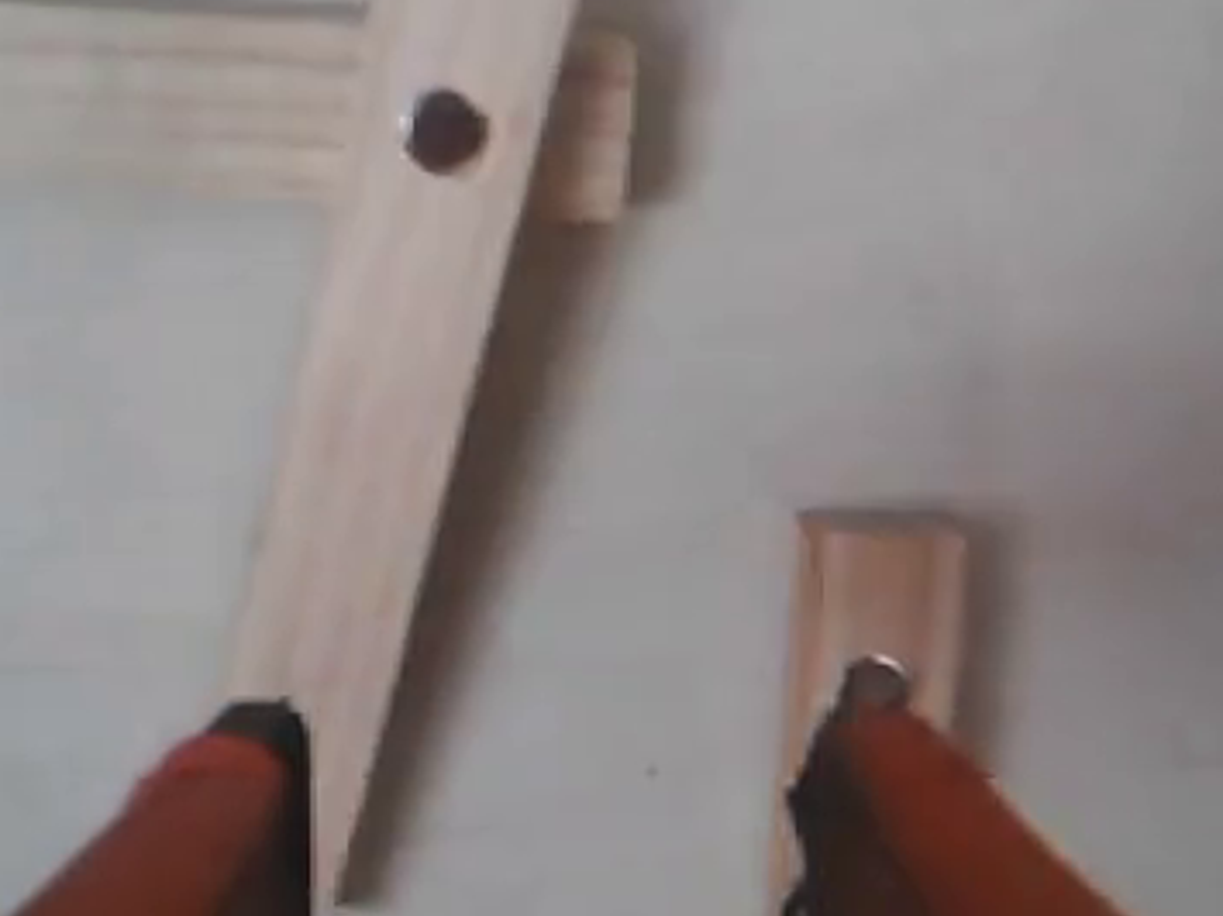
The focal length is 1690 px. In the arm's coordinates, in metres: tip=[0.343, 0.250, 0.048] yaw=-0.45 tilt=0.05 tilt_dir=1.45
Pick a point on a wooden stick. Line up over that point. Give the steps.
Wooden stick: pixel (876, 576)
Where the gripper would land: (574, 504)
Gap right in the image ≈ 0.031 m
Gap up in the image ≈ -0.004 m
Image right, in the arm's axes = (cos(yaw), sin(yaw)) = (cos(-0.45), sin(-0.45)) = (0.900, -0.435)
Image up, in the arm's axes = (-sin(yaw), cos(yaw)) = (0.435, 0.900)
Move = gap right · image right + gap up · image up = 0.031 · (0.900, -0.435) + (-0.004) · (0.435, 0.900) = (0.026, -0.017) m
Goal = tip + move = (0.343, 0.250) + (0.026, -0.017) = (0.369, 0.233) m
Distance to move = √(0.026² + (-0.017)²) = 0.031 m
Already lined up (within 0.02 m)? 0.031 ≥ 0.02, so no
